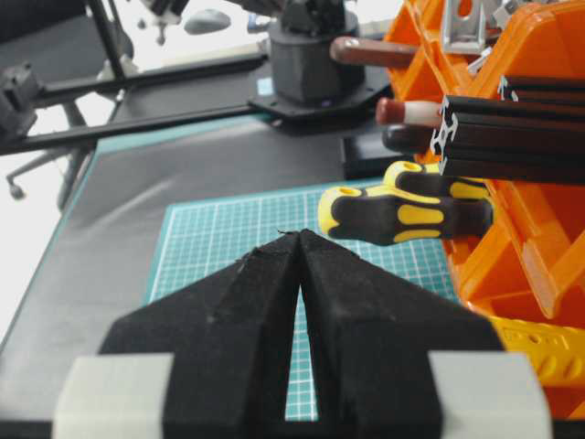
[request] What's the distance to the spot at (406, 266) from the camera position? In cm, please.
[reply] 49.1
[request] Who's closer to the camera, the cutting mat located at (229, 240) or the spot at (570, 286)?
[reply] spot at (570, 286)
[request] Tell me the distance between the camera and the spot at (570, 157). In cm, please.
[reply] 17.5
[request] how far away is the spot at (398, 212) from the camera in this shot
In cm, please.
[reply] 28.8
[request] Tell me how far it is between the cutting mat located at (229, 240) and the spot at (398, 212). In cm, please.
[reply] 28.1
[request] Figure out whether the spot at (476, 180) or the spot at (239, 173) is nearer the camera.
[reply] spot at (476, 180)
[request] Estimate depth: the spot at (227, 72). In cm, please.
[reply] 83.8
